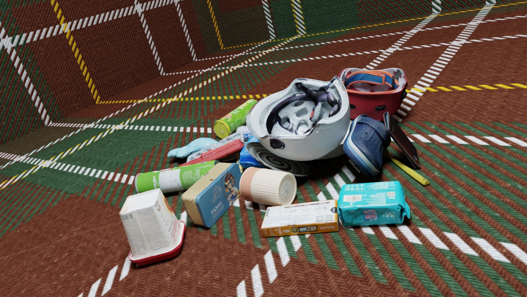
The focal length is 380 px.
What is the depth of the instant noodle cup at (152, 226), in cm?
80.2
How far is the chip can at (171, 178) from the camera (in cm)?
104.1
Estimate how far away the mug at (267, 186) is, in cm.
87.5
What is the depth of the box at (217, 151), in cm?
113.7
